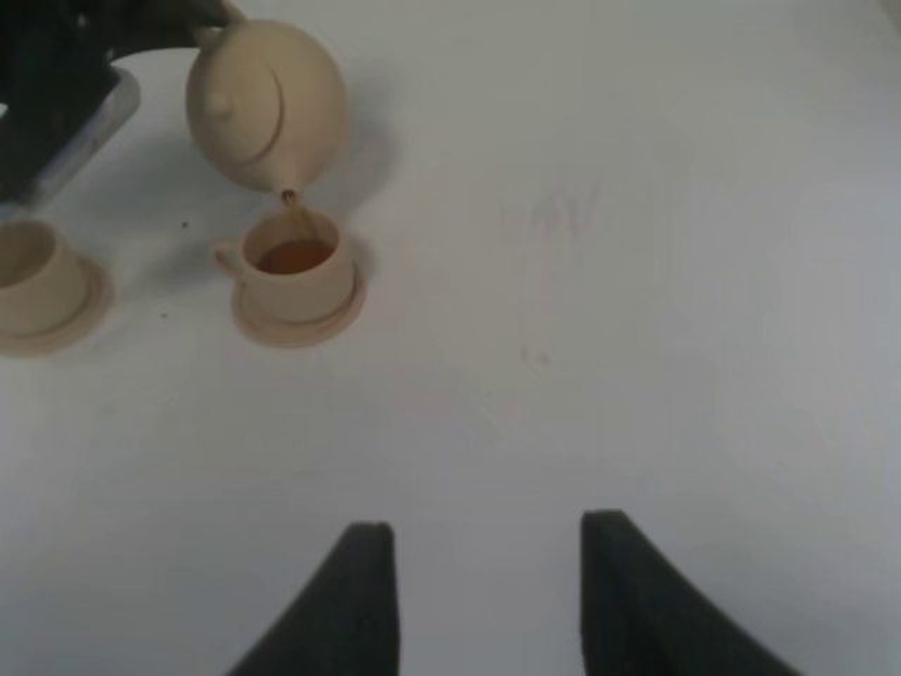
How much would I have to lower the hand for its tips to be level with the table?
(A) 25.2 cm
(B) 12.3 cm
A
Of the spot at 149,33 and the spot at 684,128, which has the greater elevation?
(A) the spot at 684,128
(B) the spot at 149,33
B
